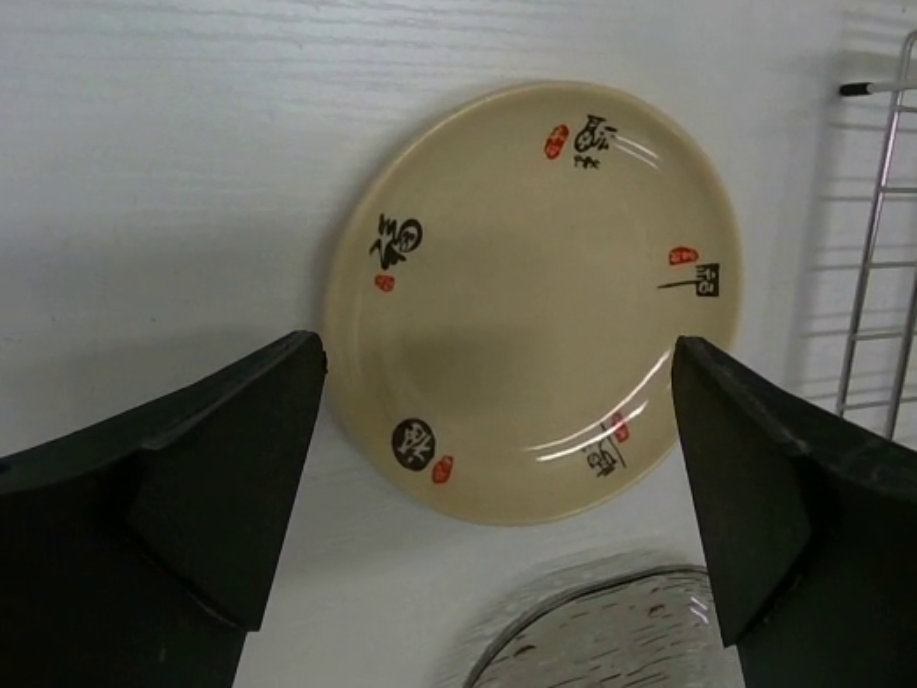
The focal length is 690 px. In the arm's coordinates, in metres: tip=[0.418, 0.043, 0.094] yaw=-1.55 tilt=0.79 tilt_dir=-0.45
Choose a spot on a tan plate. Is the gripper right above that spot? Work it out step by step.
Tan plate: at (525, 265)
Going straight down, the gripper lands at: (404, 283)
Gap right in the image ≈ 0.042 m
Gap up in the image ≈ 0.002 m
Image right, in the arm's axes = (cos(yaw), sin(yaw)) = (cos(-1.55), sin(-1.55)) = (0.021, -1.000)
Image up, in the arm's axes = (-sin(yaw), cos(yaw)) = (1.000, 0.021)
Move = gap right × image right + gap up × image up = 0.042 × (0.021, -1.000) + 0.002 × (1.000, 0.021) = (0.003, -0.042) m
New position = tip + move = (0.418, 0.043) + (0.003, -0.042) = (0.421, 0.001) m
Distance to move = √(0.003² + (-0.042)²) = 0.042 m
Lined up (within 0.02 m)? 0.042 ≥ 0.02, so no
